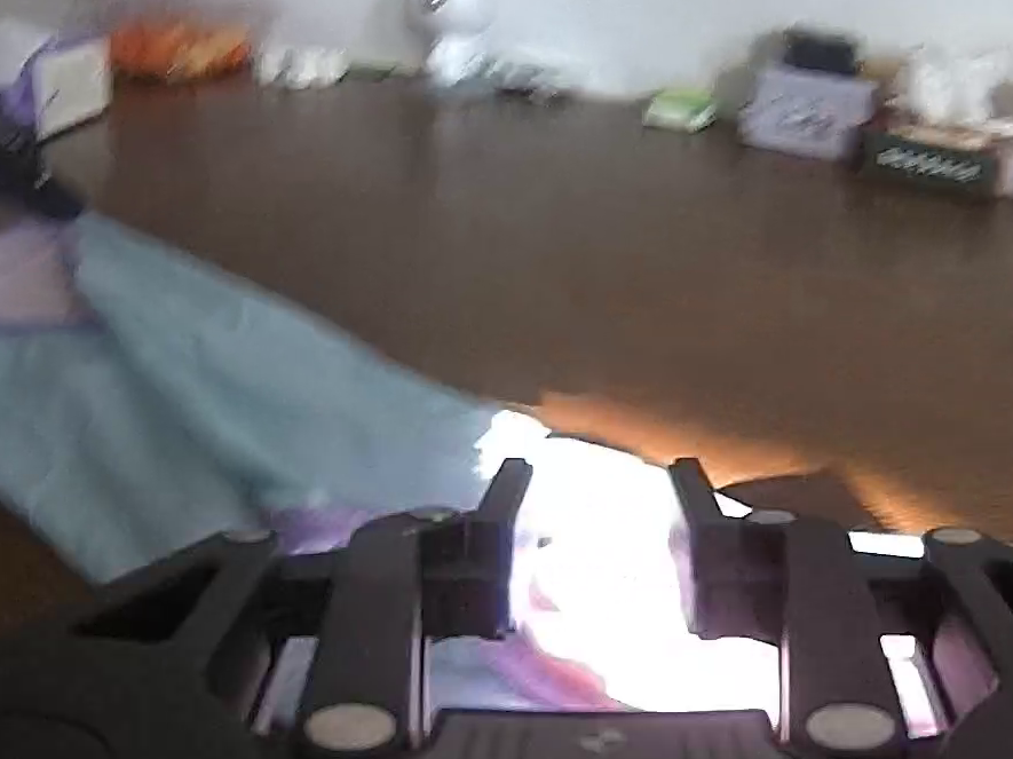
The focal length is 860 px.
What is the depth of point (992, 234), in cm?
50.3
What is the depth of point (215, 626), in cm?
6.8
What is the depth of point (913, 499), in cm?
26.7
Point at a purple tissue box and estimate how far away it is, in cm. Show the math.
Pixel: (800, 112)
Edge pixels: (748, 104), (866, 122)
Apparent size = sqrt((866 - 748)^2 + (122 - 104)^2) = 119 px
Actual size: about 9.5 cm
Depth = focal length * actual size / apparent size = 860 * 9.5 / 119 = 68.7 cm
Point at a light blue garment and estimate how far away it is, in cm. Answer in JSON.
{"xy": [171, 406], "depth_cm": 28.4}
